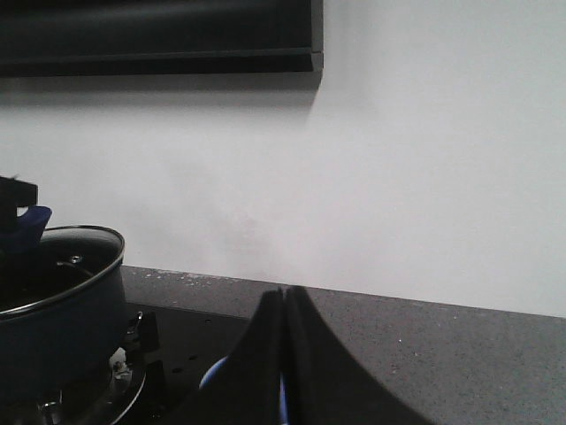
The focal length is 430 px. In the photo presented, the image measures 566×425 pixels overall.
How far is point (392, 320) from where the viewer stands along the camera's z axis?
21.20 inches

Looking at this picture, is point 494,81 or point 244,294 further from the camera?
point 244,294

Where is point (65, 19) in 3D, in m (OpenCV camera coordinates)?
(-0.263, -0.218, 0.519)

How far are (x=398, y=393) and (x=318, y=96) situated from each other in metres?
0.335

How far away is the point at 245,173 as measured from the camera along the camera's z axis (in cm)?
58.0

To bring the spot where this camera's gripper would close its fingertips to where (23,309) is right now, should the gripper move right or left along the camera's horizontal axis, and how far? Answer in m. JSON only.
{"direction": "left", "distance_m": 0.196}

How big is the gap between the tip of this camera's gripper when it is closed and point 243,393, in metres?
0.050

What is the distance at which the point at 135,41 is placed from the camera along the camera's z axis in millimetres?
501

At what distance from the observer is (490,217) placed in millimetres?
516

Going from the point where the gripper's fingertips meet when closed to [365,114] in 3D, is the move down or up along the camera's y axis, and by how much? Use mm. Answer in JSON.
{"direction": "up", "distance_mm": 136}

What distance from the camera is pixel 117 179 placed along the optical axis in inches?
25.31

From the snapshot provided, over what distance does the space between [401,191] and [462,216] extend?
78 mm

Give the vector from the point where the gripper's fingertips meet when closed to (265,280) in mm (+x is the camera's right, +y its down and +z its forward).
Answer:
(-31, 81, 518)

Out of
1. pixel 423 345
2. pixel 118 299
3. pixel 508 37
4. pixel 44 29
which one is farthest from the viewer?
pixel 44 29

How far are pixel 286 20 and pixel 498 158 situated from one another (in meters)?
0.277

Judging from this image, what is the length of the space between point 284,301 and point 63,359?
0.326 m

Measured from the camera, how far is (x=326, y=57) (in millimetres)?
502

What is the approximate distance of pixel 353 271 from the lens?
1.938 ft

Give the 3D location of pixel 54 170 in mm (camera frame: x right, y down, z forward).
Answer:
(-355, -50, 669)

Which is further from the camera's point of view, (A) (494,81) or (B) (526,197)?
(B) (526,197)

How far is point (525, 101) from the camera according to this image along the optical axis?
0.463 metres

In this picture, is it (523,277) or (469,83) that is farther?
(523,277)

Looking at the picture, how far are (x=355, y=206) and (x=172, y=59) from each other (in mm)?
282

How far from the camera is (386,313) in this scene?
1.806ft

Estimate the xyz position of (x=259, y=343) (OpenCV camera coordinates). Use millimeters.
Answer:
(-5, 27, 84)

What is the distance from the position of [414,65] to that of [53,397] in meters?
0.470

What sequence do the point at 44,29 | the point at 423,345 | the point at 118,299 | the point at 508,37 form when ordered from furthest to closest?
the point at 44,29 → the point at 423,345 → the point at 508,37 → the point at 118,299
